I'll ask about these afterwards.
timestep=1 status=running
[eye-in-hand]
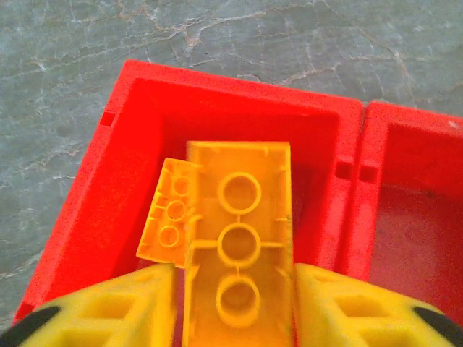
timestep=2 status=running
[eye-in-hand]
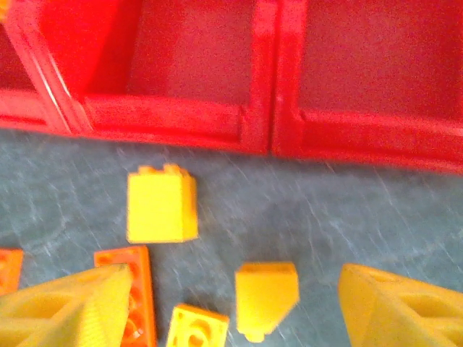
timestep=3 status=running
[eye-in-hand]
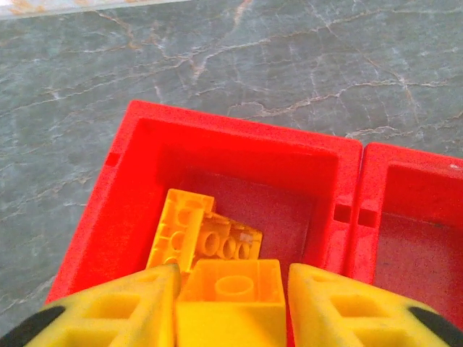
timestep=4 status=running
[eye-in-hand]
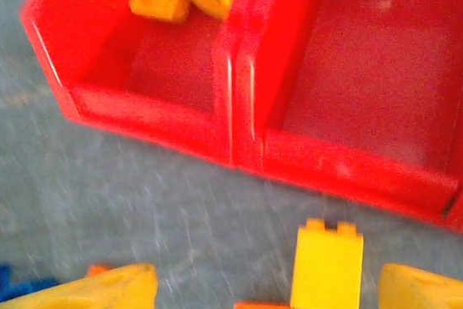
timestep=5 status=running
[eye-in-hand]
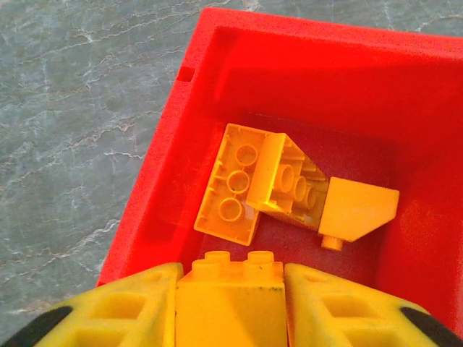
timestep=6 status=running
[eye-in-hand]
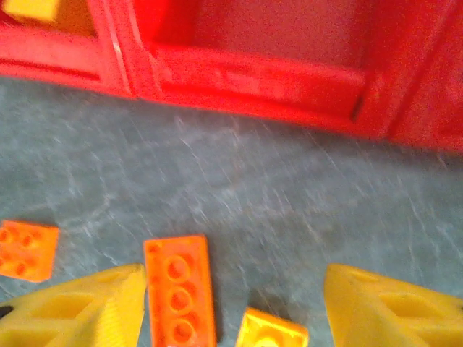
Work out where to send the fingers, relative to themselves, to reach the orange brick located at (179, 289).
0.029m to the left, 0.046m down, 0.035m forward.

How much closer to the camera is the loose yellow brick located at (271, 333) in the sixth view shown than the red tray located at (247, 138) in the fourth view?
0.024m.

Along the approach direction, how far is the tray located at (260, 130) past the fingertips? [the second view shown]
Around 0.069m.

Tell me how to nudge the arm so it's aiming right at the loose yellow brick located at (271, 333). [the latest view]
0.017m to the right, 0.059m down.

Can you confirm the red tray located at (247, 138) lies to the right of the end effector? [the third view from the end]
No.

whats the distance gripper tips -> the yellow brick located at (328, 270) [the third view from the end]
Around 0.072m.

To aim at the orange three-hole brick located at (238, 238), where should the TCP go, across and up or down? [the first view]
0.001m to the right, 0.014m up.

